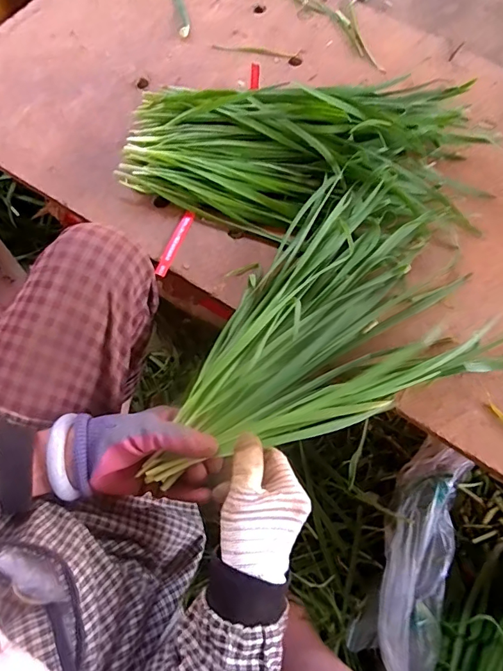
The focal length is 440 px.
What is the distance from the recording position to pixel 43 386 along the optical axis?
38.7 cm

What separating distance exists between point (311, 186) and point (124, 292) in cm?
24.6

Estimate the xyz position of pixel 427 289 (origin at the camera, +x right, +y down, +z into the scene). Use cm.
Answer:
(19.2, -5.0, 48.9)

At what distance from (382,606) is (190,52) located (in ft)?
2.44

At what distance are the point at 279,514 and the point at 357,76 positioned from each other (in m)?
0.57

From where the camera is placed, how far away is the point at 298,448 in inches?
25.84

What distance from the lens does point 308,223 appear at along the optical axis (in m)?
0.48

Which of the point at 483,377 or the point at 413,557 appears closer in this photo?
the point at 483,377

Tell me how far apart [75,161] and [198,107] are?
0.539 ft

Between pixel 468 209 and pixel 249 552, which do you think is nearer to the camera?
pixel 249 552

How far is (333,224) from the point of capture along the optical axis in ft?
1.59

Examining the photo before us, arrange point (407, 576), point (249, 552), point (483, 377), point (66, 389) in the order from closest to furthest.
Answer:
point (249, 552)
point (66, 389)
point (483, 377)
point (407, 576)

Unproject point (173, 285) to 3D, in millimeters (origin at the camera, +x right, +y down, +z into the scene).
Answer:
(-93, -60, 524)

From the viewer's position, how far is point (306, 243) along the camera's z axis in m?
0.48

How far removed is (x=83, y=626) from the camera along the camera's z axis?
305 mm

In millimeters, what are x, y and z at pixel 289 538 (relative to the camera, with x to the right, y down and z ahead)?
(29, 160, 345)

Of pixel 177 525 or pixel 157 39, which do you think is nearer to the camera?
pixel 177 525

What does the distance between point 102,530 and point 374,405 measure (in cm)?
27.0

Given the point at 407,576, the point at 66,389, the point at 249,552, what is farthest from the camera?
the point at 407,576

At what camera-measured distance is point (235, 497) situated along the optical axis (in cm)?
34.0

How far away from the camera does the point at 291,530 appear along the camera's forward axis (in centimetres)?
34.7

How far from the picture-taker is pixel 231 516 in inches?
13.20

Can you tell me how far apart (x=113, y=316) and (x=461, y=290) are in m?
0.37
